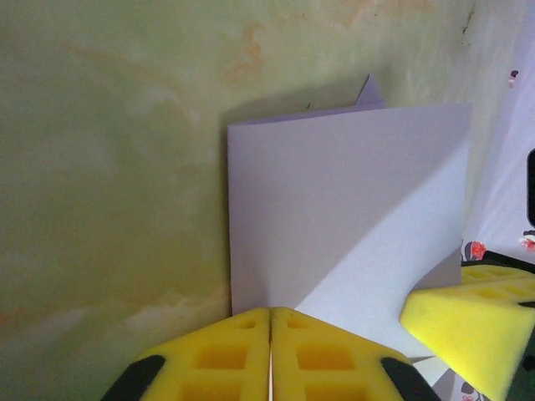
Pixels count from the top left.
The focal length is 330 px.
Should the gripper go up or down in the onboard camera view so it's aimed squarely at the paper located at (346, 198)?
A: down
B: up
B: up
Must the end effector translate rightward to align with the paper located at (346, 198)?
A: No
B: Yes
B: Yes
Tell me how much farther the gripper must advance to line up with the paper located at (346, 198).
2.0 cm
